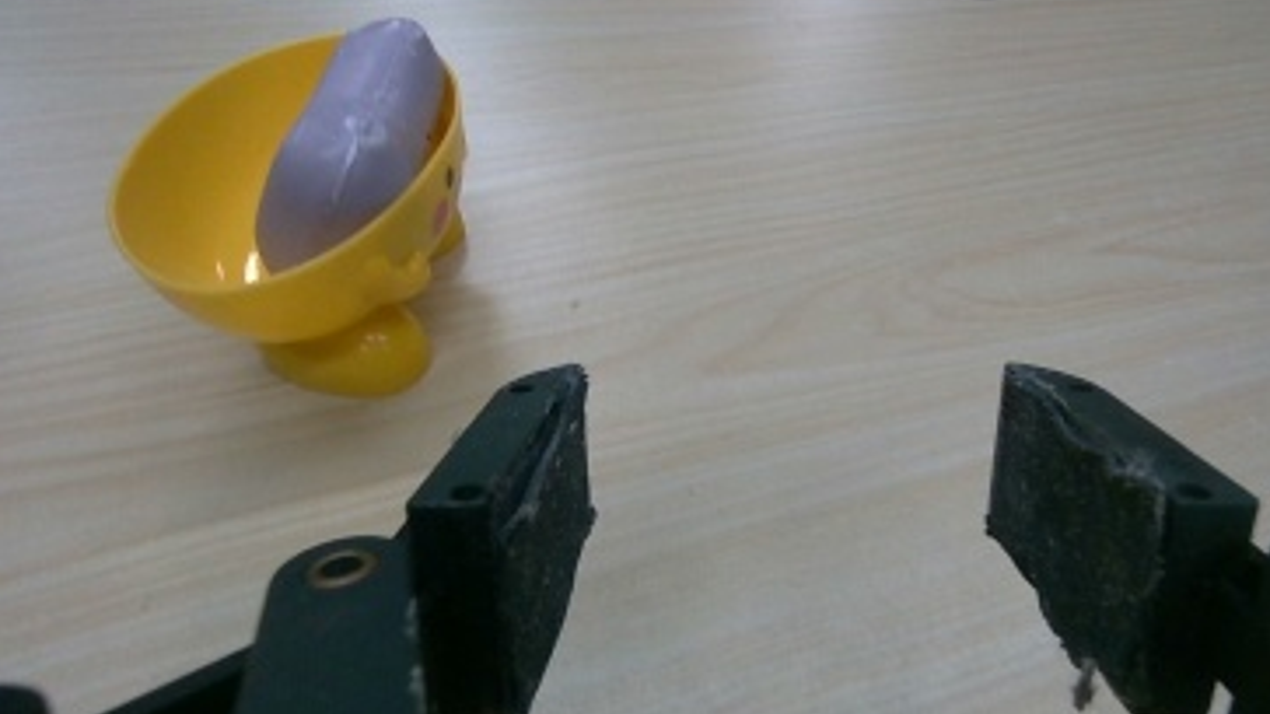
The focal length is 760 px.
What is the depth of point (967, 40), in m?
0.42
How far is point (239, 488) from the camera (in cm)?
18.1
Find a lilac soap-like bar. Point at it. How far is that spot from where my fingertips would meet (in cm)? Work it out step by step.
Where the fingertips would meet: pixel (796, 414), depth ≈ 11.4 cm
Lilac soap-like bar: pixel (351, 155), depth ≈ 17.3 cm
Ahead = object depth − fingertip depth = 17.3 − 11.4 = 5.9 cm
Right of the fingertips ≈ -9.7 cm
Down from the fingertips ≈ -5.5 cm
Total distance = √(ahead² + right² + down²) = √(5.9² + (-9.7)² + (-5.5)²) = 12.6 cm
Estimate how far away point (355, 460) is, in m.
0.19
